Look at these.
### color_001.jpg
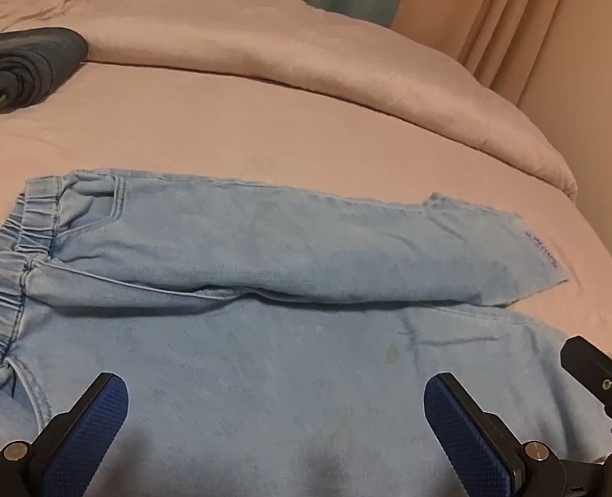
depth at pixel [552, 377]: 27.5 cm.
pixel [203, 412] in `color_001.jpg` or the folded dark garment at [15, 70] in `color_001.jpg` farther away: The folded dark garment at [15, 70] in `color_001.jpg`.
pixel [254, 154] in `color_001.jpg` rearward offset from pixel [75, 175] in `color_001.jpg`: 15.1 cm.
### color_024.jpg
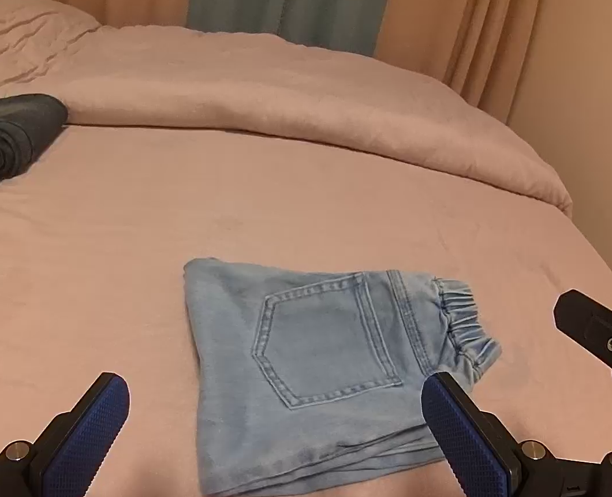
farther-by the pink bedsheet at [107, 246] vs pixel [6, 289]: 8.2 cm.
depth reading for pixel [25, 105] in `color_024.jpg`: 43.9 cm.
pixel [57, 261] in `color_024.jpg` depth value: 30.9 cm.
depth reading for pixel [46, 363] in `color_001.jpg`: 15.9 cm.
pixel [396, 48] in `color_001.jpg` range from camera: 95.8 cm.
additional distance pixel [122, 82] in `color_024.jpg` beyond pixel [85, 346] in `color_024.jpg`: 33.8 cm.
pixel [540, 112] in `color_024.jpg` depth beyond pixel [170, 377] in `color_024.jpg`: 99.5 cm.
